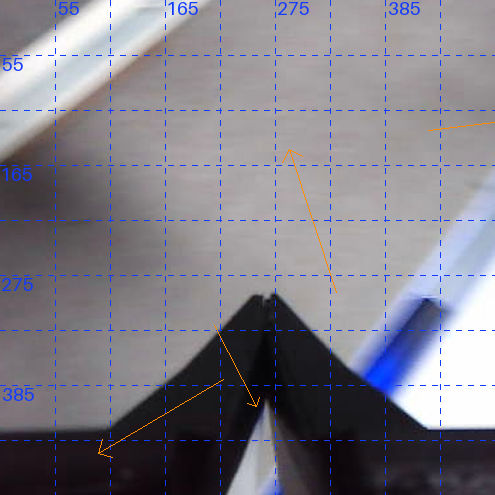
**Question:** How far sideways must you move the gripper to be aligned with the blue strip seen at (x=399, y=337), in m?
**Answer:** 0.083 m right

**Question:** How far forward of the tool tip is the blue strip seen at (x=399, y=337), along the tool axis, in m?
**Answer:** about 0.211 m

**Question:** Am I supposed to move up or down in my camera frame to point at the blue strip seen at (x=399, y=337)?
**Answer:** down

